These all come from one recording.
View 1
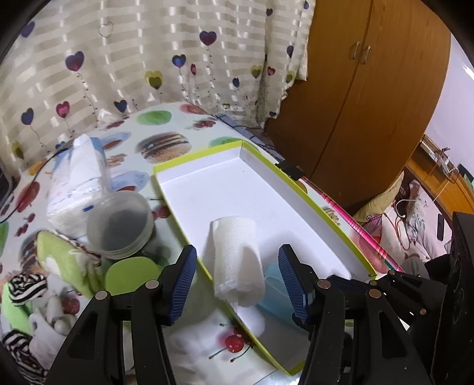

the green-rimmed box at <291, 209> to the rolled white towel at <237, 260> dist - 13.1 cm
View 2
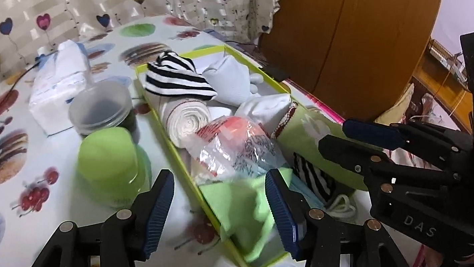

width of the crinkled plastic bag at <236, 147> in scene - 6.4 cm
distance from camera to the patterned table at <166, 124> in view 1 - 36.2 cm
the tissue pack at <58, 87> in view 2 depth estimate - 18.6 cm
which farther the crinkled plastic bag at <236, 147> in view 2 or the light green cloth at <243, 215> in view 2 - the crinkled plastic bag
